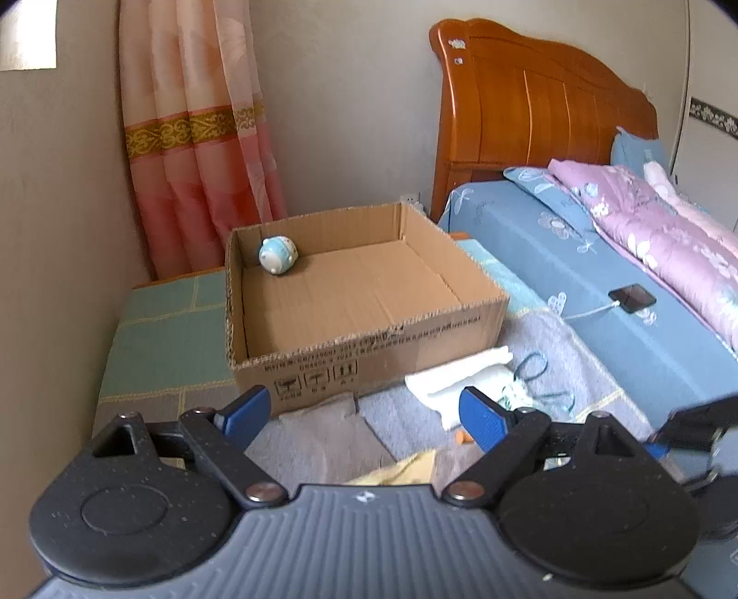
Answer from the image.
Answer true or false: the blue plush ball is to the right of the phone.
false
Which should a helper touch first if told to work through the objects from right to left in this photo, the blue plush ball or the phone?
the phone
If the blue plush ball and the phone were towed in a line straight toward the camera, would the phone be in front?
no
In a depth map from this camera where larger values mean farther, would the blue plush ball have a smaller value than the phone?
yes
